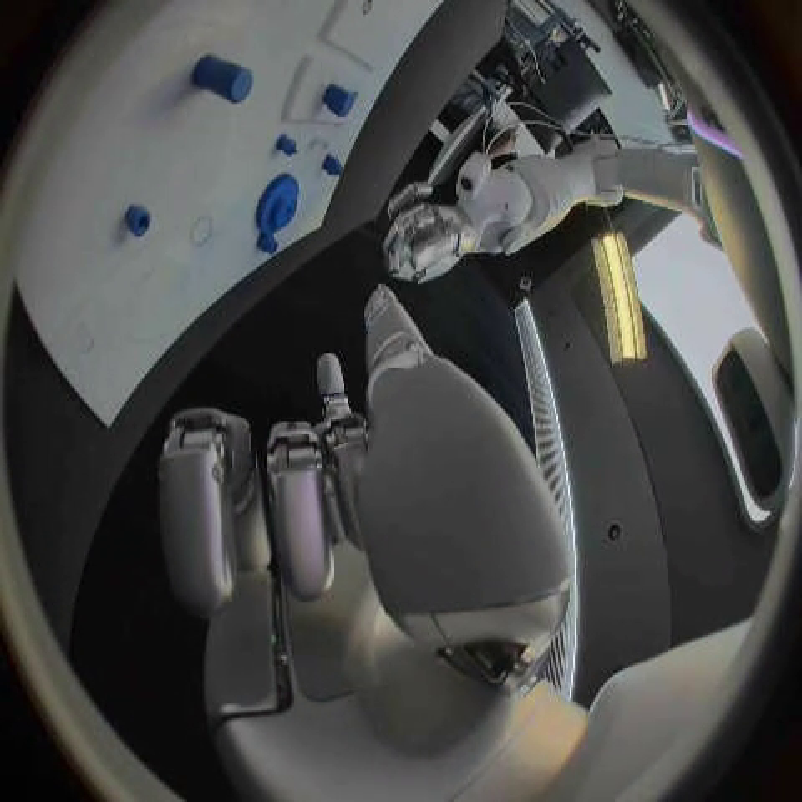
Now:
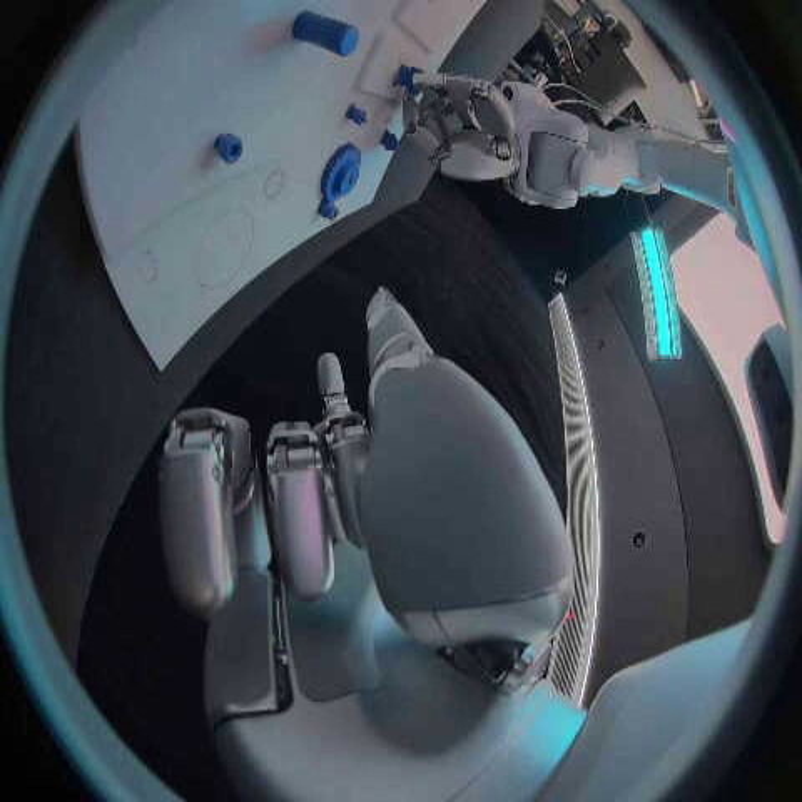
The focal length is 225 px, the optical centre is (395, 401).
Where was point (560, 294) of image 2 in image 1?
[525, 300]
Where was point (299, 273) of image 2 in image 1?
[246, 306]
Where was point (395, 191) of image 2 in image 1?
[346, 212]
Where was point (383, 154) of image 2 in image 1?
[327, 179]
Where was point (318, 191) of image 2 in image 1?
[254, 227]
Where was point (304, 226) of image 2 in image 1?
[244, 262]
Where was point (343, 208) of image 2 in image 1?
[286, 237]
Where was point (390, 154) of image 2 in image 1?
[335, 178]
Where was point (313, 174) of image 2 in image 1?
[246, 212]
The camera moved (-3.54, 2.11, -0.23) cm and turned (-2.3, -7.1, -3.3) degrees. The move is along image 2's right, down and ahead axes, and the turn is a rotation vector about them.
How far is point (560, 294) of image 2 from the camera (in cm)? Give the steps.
Match in image 1: (525, 300)
Lens distortion: too large to triangulate
Estimated depth ≈ 235.2 cm
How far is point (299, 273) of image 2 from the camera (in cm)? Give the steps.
Match in image 1: (246, 306)
Lens distortion: too large to triangulate
Estimated depth ≈ 31.9 cm
